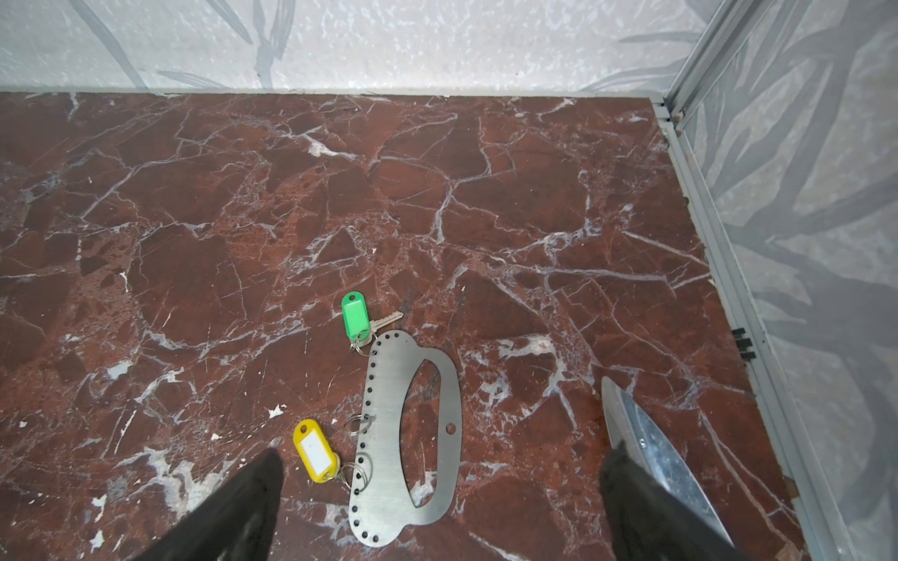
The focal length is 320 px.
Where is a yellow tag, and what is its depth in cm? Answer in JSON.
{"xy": [319, 458], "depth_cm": 25.1}
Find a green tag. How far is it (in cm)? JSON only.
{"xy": [357, 322], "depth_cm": 29.9}
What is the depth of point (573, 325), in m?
0.29
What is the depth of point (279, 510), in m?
0.24
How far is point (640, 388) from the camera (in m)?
0.27
